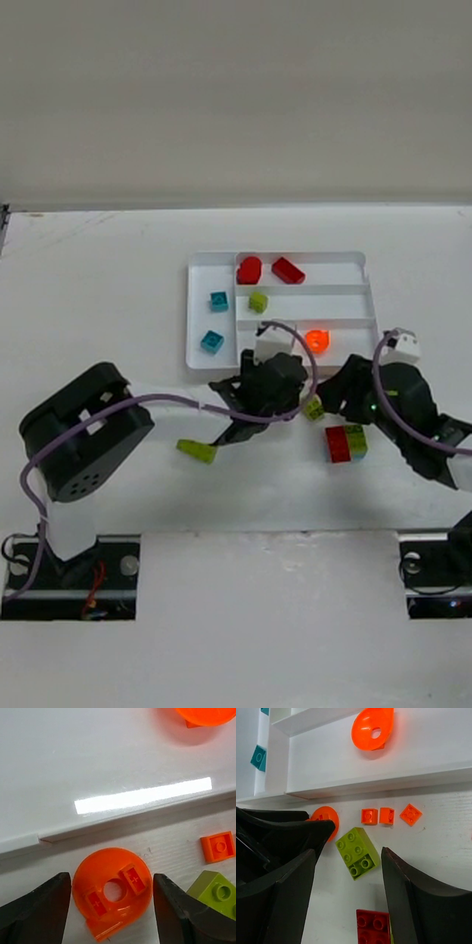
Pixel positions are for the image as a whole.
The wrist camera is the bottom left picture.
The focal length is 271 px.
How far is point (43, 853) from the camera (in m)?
0.156
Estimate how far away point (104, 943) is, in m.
0.159
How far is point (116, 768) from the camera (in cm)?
15.8
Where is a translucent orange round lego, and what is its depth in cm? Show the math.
Location: (110, 898)
Edge pixels: (78, 907), (148, 869)
Size in pixels = √((148 − 78)² + (907 − 869)²) = 80 px
Real size ≈ 4.5 cm
Distance from the camera = focal length × real size / size in pixels = 271 × 4.5 / 80 = 15.2 cm
